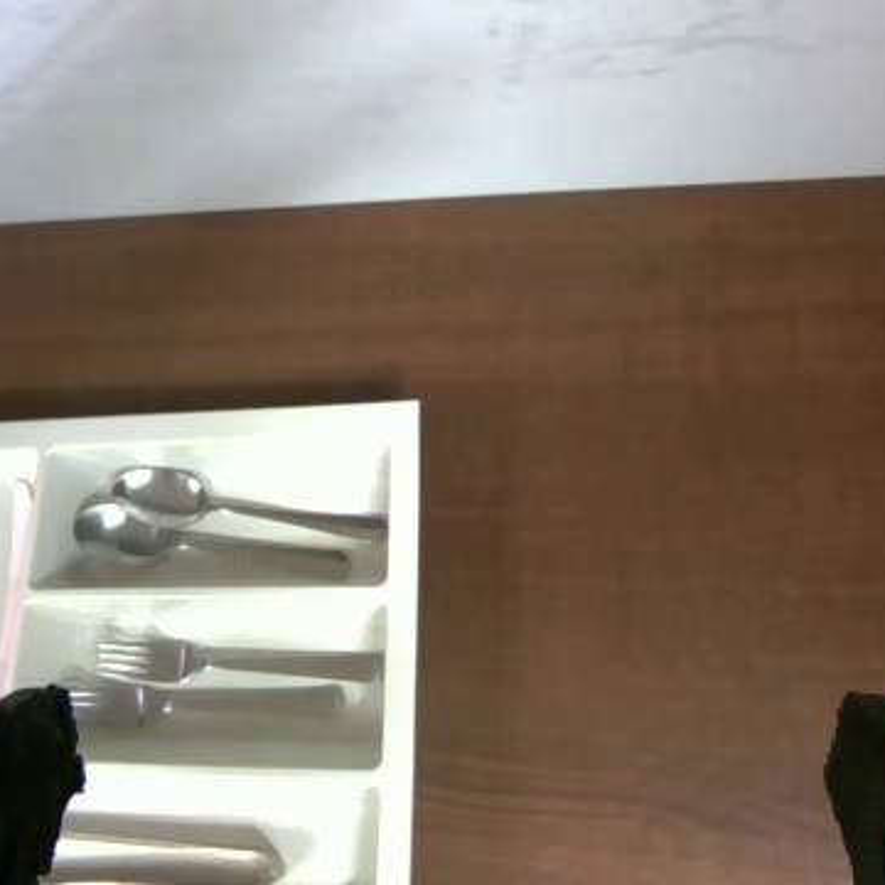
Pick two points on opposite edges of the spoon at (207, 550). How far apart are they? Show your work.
Real span ~ 18.3 cm
Endpoints: (74, 521), (333, 579)
Span in the image = sqrt((333 - 74)**2 + (579 - 521)**2) = 265 px
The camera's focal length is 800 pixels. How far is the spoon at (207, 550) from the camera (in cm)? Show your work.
Depth = focal length * real span / span in the image = 800 * 18.3 / 265 = 55.2 cm
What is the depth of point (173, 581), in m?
0.534
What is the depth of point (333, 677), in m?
0.502
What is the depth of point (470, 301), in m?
0.574
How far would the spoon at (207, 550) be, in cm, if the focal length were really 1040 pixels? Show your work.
Depth = focal length * real span / span in the image = 1040 * 18.3 / 265 = 71.8 cm
